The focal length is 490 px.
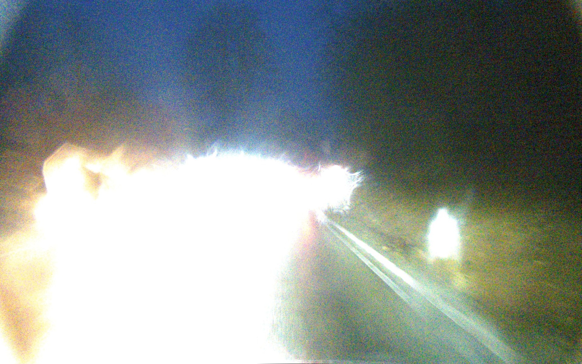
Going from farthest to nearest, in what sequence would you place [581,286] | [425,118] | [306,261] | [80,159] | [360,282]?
[80,159] → [425,118] → [306,261] → [360,282] → [581,286]

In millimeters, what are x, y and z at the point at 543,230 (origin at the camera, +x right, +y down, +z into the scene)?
(4307, 846, 8496)

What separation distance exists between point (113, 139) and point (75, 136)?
12.4ft

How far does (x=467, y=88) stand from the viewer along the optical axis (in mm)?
17548

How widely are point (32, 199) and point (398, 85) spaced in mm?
24199

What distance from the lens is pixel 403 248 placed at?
10351 millimetres

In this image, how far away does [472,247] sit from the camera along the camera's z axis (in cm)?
813

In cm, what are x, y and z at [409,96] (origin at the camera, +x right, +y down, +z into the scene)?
(533, -369, 2302)

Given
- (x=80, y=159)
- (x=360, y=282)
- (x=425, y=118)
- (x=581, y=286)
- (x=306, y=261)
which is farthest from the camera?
(x=80, y=159)

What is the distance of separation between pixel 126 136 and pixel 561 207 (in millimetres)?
31712

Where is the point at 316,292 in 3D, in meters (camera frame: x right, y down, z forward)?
(0.30, 1.56, 7.08)

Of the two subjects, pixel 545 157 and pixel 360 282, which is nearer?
pixel 360 282

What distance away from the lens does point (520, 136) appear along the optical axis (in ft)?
44.5

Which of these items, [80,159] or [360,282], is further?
[80,159]

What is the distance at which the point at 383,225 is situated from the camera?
16691mm

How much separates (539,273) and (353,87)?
21463mm

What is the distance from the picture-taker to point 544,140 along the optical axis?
12438mm

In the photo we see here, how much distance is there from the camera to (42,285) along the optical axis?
279 inches

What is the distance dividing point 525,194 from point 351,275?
5669mm

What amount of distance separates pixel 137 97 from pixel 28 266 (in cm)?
3004

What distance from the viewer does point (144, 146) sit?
35.1m

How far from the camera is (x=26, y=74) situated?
33.9 m

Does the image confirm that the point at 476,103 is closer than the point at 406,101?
Yes
